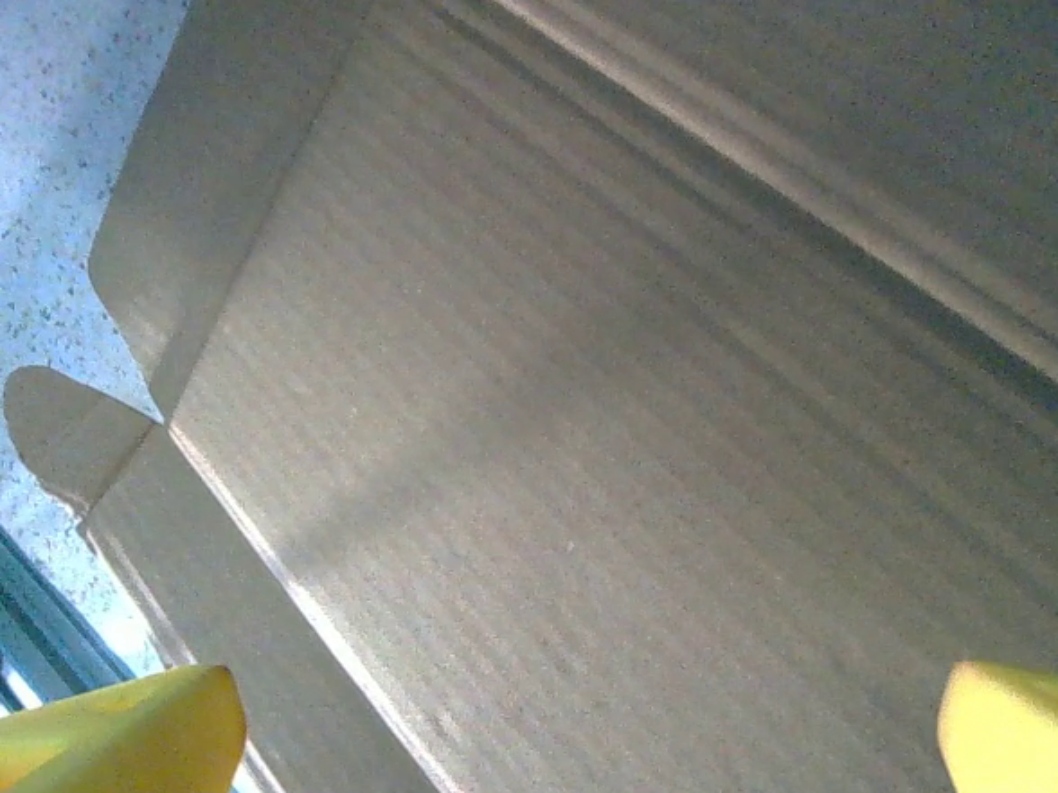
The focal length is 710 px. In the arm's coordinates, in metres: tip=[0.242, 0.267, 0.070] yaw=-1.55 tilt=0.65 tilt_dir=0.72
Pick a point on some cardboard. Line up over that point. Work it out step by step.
Cardboard: at (589, 507)
Spot straight below the gripper: (713, 610)
Offset right in the picture ≈ -0.029 m
Offset up in the picture ≈ 0.021 m
Picture right, in the arm's axes = (cos(yaw), sin(yaw)) = (cos(-1.55), sin(-1.55)) = (0.021, -1.000)
Picture up, in the arm's axes = (-sin(yaw), cos(yaw)) = (1.000, 0.021)
Move = offset right × picture right + offset up × picture up = -0.029 × (0.021, -1.000) + 0.021 × (1.000, 0.021) = (0.020, 0.029) m
Goal = tip + move = (0.242, 0.267) + (0.020, 0.029) = (0.262, 0.296) m
Length of the move = √(0.020² + 0.029²) = 0.035 m
Lined up to begin with (within 0.02 m)? 0.035 ≥ 0.02, so no
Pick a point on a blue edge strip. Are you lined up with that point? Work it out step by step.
Blue edge strip: at (49, 646)
Spot straight below the gripper: (713, 610)
Offset right in the picture ≈ -0.255 m
Offset up in the picture ≈ -0.036 m
Picture right, in the arm's axes = (cos(yaw), sin(yaw)) = (cos(-1.55), sin(-1.55)) = (0.021, -1.000)
Picture up, in the arm's axes = (-sin(yaw), cos(yaw)) = (1.000, 0.021)
Move = offset right × picture right + offset up × picture up = -0.255 × (0.021, -1.000) + (-0.036) × (1.000, 0.021) = (-0.041, 0.254) m
Goal = tip + move = (0.242, 0.267) + (-0.041, 0.254) = (0.201, 0.521) m
Length of the move = √((-0.041)² + 0.254²) = 0.257 m
Lined up (within 0.02 m)? 0.257 ≥ 0.02, so no
